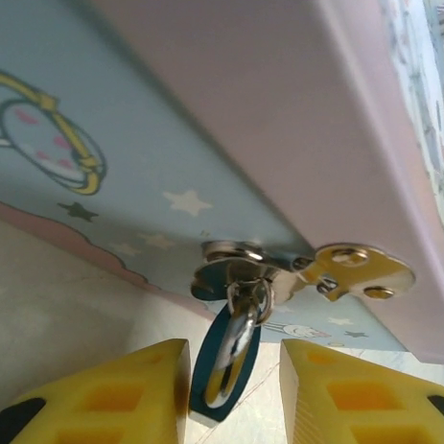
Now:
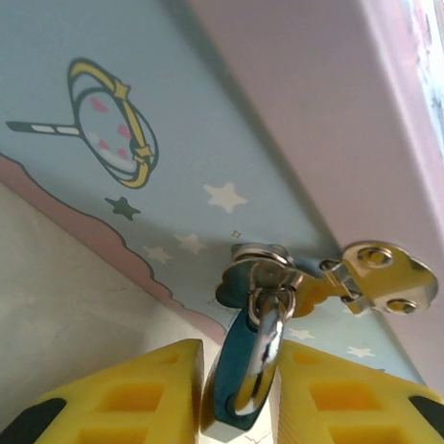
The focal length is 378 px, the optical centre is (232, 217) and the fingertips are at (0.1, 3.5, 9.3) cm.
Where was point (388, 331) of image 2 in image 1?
[366, 309]
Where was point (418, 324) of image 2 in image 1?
[396, 305]
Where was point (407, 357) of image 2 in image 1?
[385, 327]
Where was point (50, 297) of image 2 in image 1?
[6, 293]
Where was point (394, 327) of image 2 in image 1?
[372, 308]
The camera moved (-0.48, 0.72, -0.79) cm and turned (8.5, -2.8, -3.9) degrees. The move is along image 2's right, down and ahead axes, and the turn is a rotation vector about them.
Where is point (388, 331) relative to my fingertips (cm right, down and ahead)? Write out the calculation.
Match in image 1: (366, 309)
Lens distortion: small
Without the rotation = (366, 309) rotated by (-8.5, 2.8, 3.9) degrees = (386, 384)
Disparity in y = 384 - 331 = 53 px
Pixels from centre = 384 - 217 = 167 px
Depth = (focal length × move down - pixels from centre × move ahead) / disparity = (378 × 0.72 - 167 × (-0.79)) / 53 = (272.16 - (-131.93)) / 53 = 404.09 / 53 = 7.6 cm
Right of the camera = (x - centre x) × depth / focal length = (388 - 232) × 7.6 / 378 = 3.1 cm
Down from the camera = (y - centre y) × depth / focal length = (331 - 217) × 7.6 / 378 = 2.3 cm
From the fingertips = (right, down, depth) - fingertips = (3.1, 2.3, 7.6) - (0.1, 3.5, 9.3) = (3.0, -1.2, -1.7) cm
Between the fingers? maybe
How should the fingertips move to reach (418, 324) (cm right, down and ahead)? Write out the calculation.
Match in image 1: (396, 305)
Lens distortion: small
Without the rotation = (396, 305) rotated by (-8.5, 2.8, 3.9) degrees = (419, 382)
Disparity in y = 382 - 324 = 58 px
Pixels from centre = 382 - 217 = 165 px
Depth = (focal length × move down - pixels from centre × move ahead) / disparity = (378 × 0.72 - 165 × (-0.79)) / 58 = (272.16 - (-130.35)) / 58 = 402.51 / 58 = 6.9 cm
Right of the camera = (x - centre x) × depth / focal length = (418 - 232) × 6.9 / 378 = 3.4 cm
Down from the camera = (y - centre y) × depth / focal length = (324 - 217) × 6.9 / 378 = 2.0 cm
From the fingertips = (right, down, depth) - fingertips = (3.4, 2.0, 6.9) - (0.1, 3.5, 9.3) = (3.3, -1.5, -2.4) cm
Between the fingers? no
